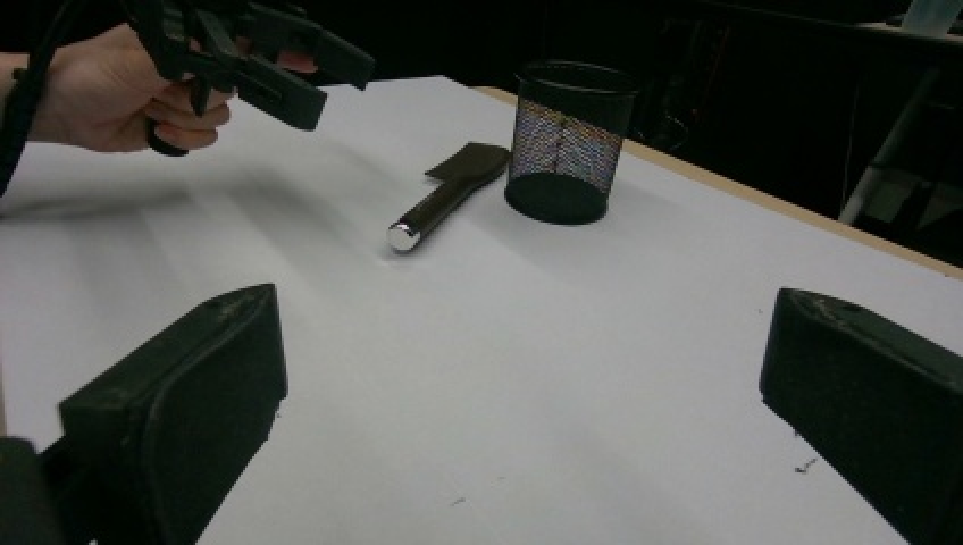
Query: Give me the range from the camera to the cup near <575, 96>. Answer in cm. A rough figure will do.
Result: 32 centimeters
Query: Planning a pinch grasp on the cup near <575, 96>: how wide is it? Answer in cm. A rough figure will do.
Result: 8 centimeters
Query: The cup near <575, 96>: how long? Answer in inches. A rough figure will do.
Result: 5 inches
